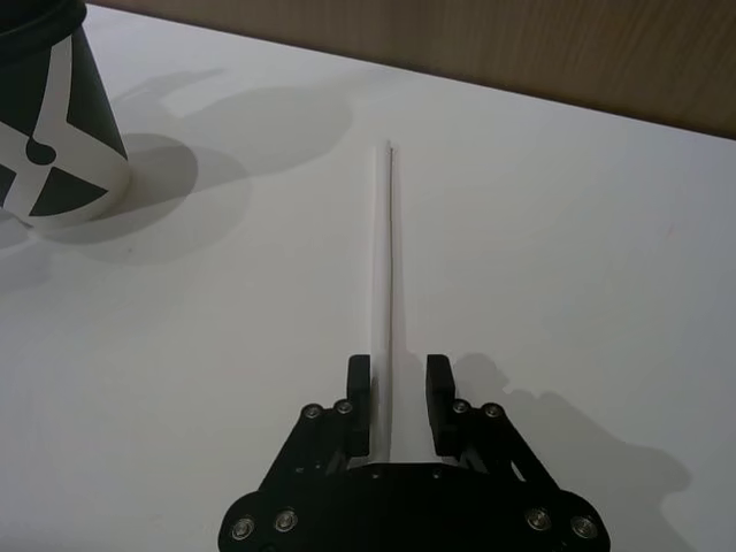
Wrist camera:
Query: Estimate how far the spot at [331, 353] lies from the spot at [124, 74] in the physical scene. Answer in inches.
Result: approximately 11.0 inches
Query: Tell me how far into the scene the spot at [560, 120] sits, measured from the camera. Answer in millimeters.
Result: approximately 277 millimeters
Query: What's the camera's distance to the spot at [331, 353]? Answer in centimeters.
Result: approximately 19.2 centimeters
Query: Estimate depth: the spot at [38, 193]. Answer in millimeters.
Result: approximately 210 millimeters
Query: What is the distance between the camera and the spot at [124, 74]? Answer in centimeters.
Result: approximately 32.9 centimeters
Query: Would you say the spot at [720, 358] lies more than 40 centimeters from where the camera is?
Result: no
